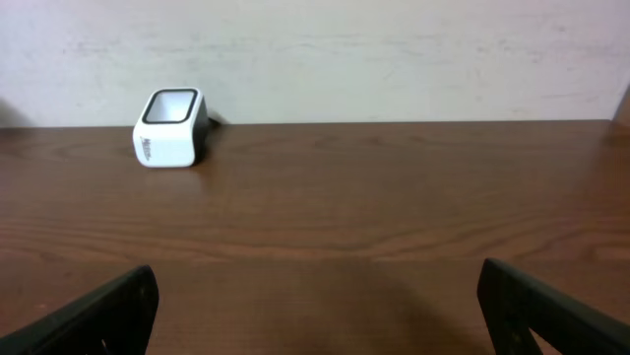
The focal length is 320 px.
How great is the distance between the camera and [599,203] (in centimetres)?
38.2

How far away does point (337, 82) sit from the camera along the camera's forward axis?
0.572 meters

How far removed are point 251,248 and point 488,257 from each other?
24.0cm

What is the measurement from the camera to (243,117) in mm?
611

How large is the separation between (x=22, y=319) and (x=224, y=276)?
170 millimetres

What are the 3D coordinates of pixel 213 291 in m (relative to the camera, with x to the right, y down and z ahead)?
(-0.090, 0.105, 0.291)

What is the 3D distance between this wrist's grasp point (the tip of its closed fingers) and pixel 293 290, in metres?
0.207

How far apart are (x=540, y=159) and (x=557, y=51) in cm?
21.0

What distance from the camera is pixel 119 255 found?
0.331m

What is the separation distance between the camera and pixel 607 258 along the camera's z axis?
31.0 centimetres

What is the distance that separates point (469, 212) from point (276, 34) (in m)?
0.403

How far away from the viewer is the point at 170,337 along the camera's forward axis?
0.253 meters

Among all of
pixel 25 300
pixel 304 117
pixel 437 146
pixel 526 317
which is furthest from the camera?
pixel 304 117

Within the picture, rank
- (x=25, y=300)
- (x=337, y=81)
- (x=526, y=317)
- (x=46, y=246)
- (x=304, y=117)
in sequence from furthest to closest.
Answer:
1. (x=304, y=117)
2. (x=337, y=81)
3. (x=46, y=246)
4. (x=25, y=300)
5. (x=526, y=317)

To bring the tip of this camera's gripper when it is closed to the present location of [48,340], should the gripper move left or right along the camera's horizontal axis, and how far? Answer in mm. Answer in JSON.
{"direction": "left", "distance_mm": 51}

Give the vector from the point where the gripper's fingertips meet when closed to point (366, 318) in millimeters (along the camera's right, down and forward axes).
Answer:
(45, 82, 169)

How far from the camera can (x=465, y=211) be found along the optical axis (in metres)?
0.378

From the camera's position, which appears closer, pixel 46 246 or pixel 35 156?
pixel 46 246

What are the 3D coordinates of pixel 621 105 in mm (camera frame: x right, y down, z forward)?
(568, -130, 582)

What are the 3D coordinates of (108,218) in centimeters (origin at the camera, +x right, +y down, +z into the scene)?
(-24.6, 5.1, 38.4)

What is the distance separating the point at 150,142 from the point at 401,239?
0.366 metres

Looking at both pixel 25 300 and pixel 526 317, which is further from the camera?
pixel 25 300

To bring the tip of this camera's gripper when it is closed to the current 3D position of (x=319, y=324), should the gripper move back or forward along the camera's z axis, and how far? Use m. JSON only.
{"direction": "forward", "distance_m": 0.165}

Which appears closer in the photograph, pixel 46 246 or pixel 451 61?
pixel 46 246

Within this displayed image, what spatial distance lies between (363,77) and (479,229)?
331 mm

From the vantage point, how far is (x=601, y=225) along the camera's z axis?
1.147 feet

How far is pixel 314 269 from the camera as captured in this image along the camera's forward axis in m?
0.309
